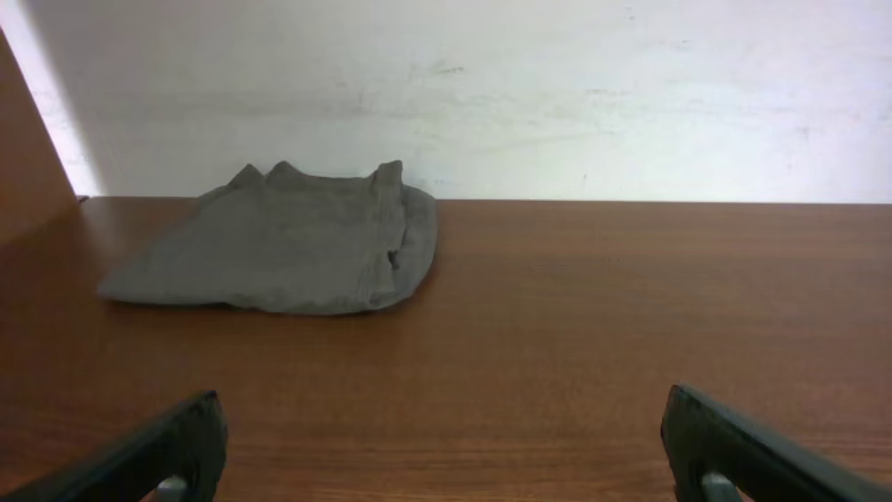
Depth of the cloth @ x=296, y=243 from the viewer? 470mm
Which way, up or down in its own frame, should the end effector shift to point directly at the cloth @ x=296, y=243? Down
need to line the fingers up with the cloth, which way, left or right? Left
